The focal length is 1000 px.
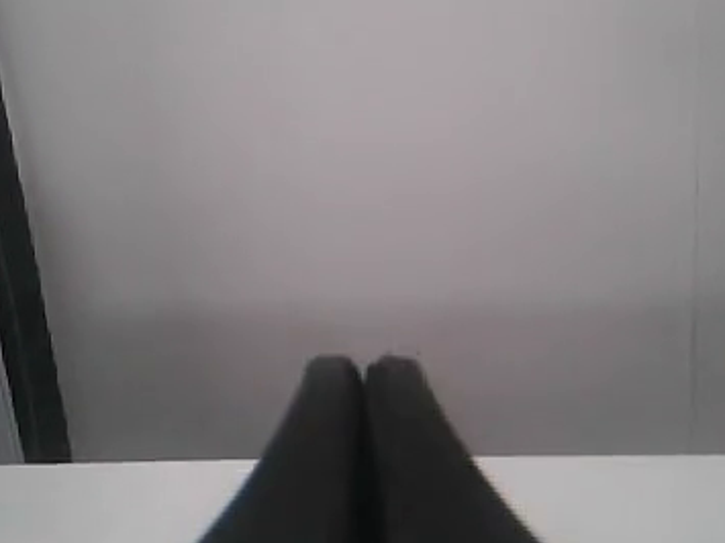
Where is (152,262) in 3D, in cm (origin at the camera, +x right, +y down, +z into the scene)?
(-24.4, -1.1, 116.9)

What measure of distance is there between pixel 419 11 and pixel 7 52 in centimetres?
45.9

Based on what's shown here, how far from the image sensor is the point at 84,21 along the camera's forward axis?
3.513ft

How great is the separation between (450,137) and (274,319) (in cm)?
29.9

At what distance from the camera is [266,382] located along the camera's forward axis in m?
1.216

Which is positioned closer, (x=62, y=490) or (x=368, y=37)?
(x=62, y=490)

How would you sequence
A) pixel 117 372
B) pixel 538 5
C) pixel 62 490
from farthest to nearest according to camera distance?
1. pixel 117 372
2. pixel 538 5
3. pixel 62 490

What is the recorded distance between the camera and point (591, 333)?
1150 mm

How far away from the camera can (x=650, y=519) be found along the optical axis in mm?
669

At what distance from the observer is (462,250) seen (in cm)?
112.7

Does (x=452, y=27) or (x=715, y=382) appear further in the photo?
(x=715, y=382)

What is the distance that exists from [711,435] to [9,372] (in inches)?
31.43

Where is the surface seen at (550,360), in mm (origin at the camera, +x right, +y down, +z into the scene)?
(214, 100, 1169)

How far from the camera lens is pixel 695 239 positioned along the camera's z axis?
3.594 feet

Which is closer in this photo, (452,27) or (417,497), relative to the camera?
(417,497)

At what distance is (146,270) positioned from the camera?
3.851 feet

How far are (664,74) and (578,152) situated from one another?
11.8cm

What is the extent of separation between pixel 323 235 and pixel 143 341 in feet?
0.853

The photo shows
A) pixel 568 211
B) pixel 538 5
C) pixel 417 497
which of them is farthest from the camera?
pixel 568 211

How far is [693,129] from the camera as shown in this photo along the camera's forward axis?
1.050 metres

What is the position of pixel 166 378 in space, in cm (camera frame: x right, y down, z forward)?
(-23.6, 12.7, 122.7)

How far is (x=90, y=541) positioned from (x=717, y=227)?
713mm

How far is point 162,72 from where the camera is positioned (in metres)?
1.084
